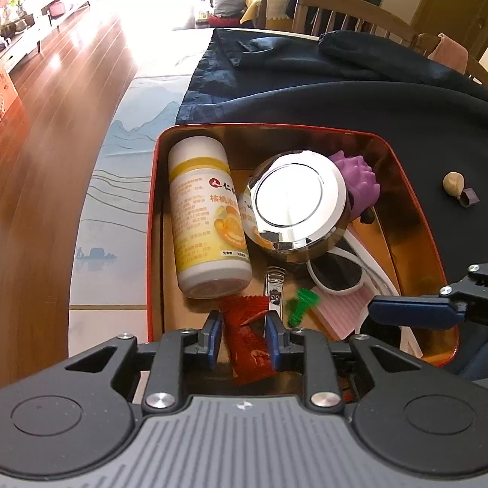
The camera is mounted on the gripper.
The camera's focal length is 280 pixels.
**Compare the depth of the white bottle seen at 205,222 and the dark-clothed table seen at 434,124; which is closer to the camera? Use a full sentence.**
Of the white bottle seen at 205,222 and the dark-clothed table seen at 434,124, the shallower in depth is the white bottle.

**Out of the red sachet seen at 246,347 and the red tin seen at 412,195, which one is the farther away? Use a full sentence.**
Comparing the red sachet seen at 246,347 with the red tin seen at 412,195, the object at greater depth is the red tin.

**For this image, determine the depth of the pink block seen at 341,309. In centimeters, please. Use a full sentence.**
From where the picture was taken, the pink block seen at 341,309 is about 18.0cm away.

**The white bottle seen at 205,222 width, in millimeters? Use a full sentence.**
In reality, the white bottle seen at 205,222 is 42mm wide.

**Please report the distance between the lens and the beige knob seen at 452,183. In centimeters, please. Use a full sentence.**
In camera coordinates, the beige knob seen at 452,183 has a depth of 25.6cm.

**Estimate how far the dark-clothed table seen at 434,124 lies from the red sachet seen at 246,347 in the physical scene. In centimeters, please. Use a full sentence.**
From the red sachet seen at 246,347 to the dark-clothed table seen at 434,124 it is 40.3cm.

